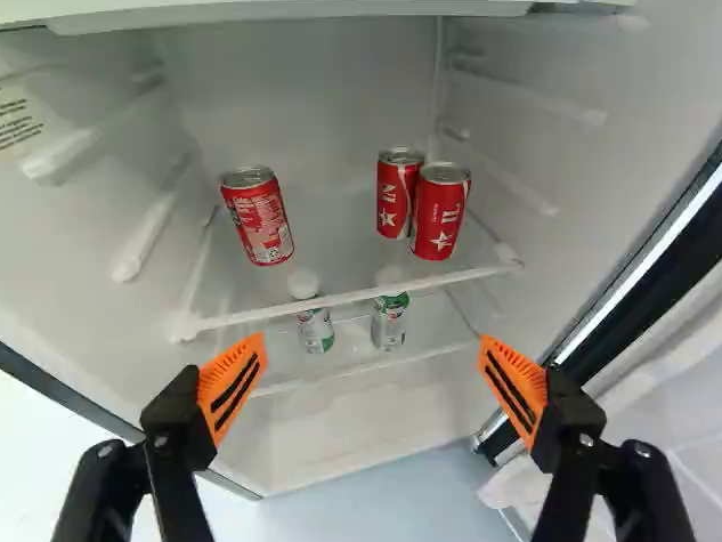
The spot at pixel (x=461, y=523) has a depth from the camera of 0.423 m.
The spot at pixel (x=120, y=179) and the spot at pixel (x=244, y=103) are 0.224 m apart.
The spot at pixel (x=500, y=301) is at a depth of 0.379 m.
